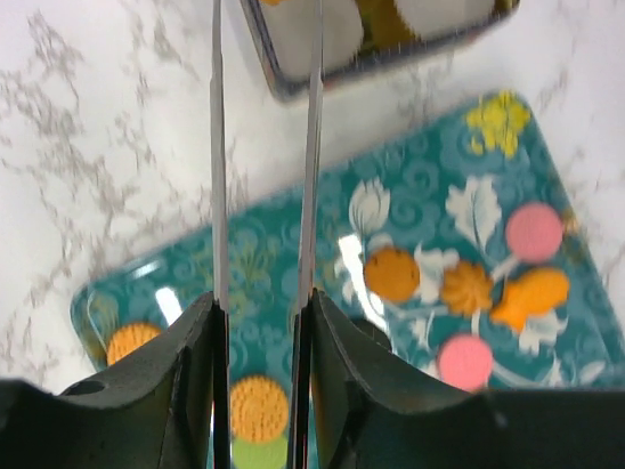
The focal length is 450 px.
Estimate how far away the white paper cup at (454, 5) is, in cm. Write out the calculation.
Actual span ≈ 6.9 cm
Opposite edges: (396, 5), (493, 5)
Apparent span = 493 − 396 = 97 px
Depth = focal length × actual span / apparent span = 450 × 6.9 / 97 = 32.0 cm
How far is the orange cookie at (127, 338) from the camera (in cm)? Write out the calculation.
Actual span ≈ 3.8 cm
Opposite edges: (106, 352), (150, 324)
Apparent span = √((150 − 106)² + (352 − 324)²) = 52 px
Depth = focal length × actual span / apparent span = 450 × 3.8 / 52 = 32.9 cm
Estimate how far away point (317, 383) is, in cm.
10.9
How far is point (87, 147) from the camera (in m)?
0.334
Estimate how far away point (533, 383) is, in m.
0.360
